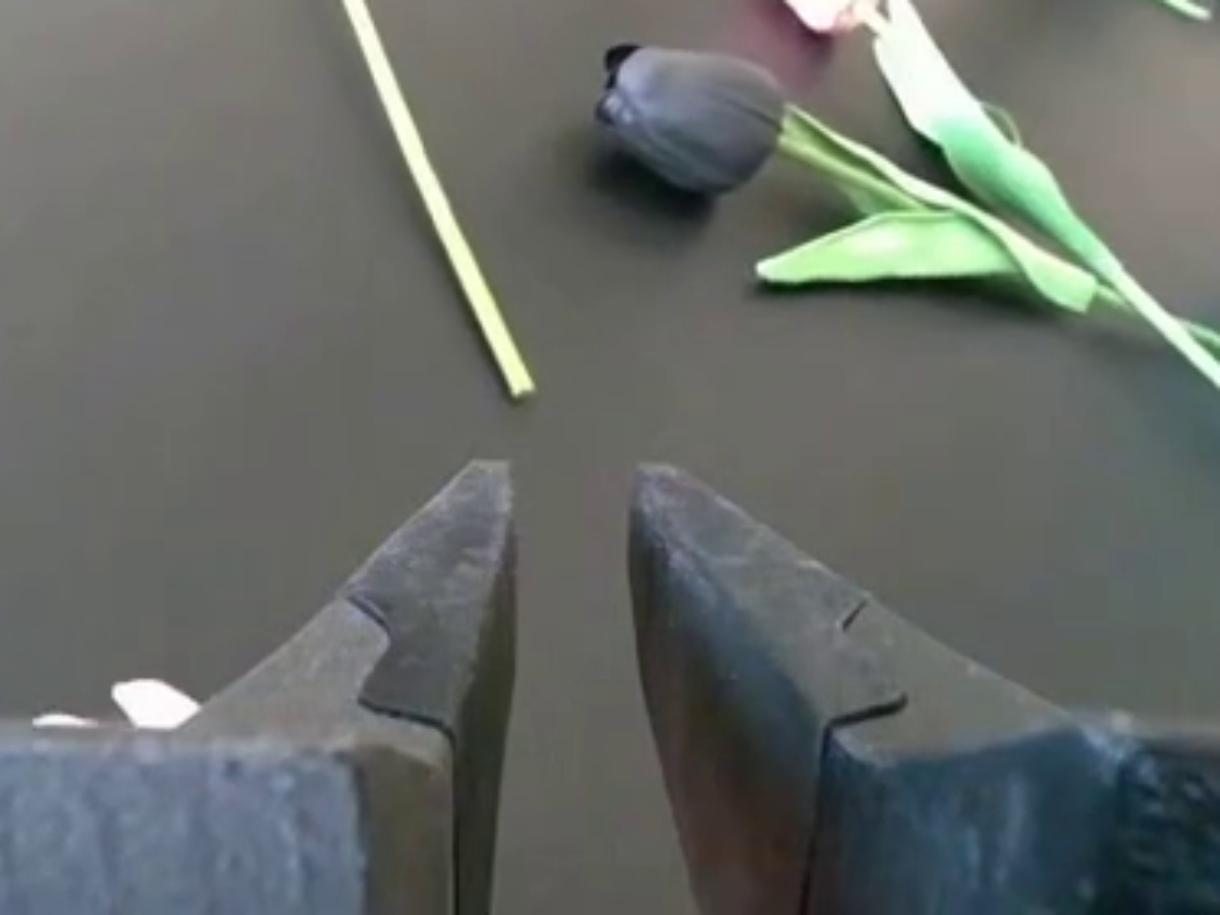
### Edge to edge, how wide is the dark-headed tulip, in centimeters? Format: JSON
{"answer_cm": 4.4}

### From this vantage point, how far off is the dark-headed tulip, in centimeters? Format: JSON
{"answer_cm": 25.1}

